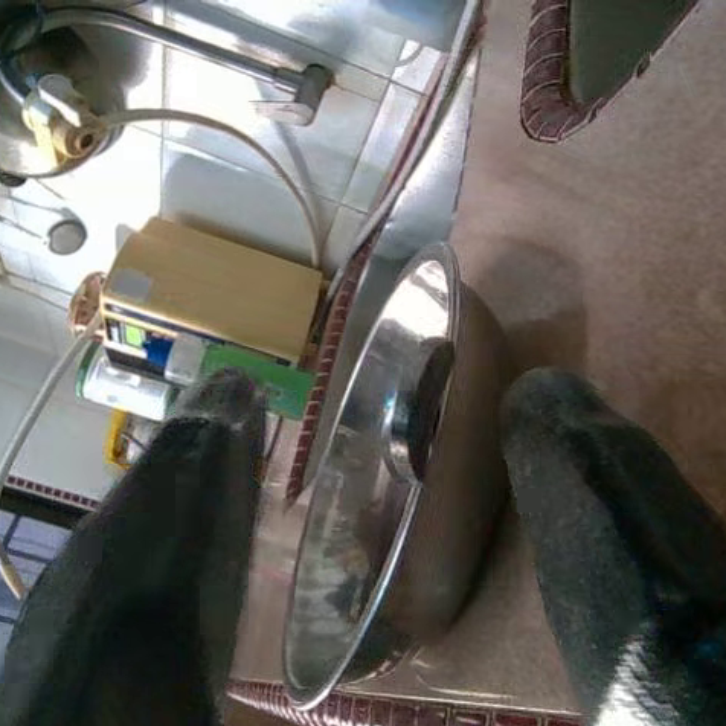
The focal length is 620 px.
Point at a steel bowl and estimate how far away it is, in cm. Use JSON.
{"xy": [429, 420], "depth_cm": 13.2}
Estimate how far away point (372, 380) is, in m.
0.244
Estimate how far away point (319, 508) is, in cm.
24.9
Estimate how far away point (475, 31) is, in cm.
46.1
